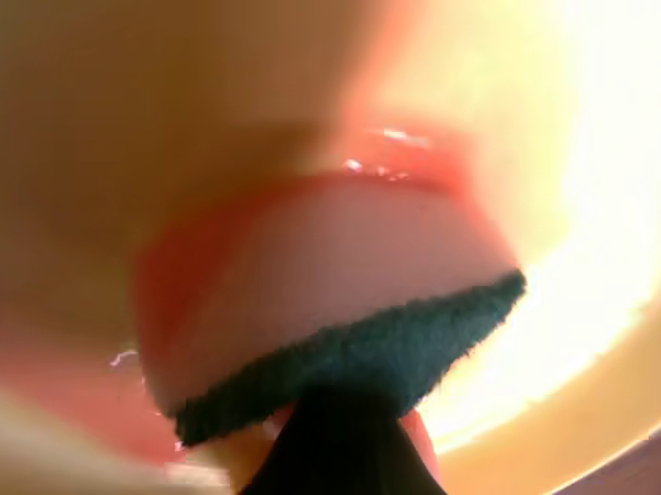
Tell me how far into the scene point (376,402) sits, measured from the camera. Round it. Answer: 8 cm
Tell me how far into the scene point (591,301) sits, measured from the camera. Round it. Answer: 10 cm
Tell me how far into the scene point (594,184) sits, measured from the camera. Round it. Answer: 9 cm
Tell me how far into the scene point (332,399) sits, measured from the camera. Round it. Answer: 7 cm
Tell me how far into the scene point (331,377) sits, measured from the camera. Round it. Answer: 7 cm
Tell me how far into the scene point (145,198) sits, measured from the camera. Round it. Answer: 7 cm
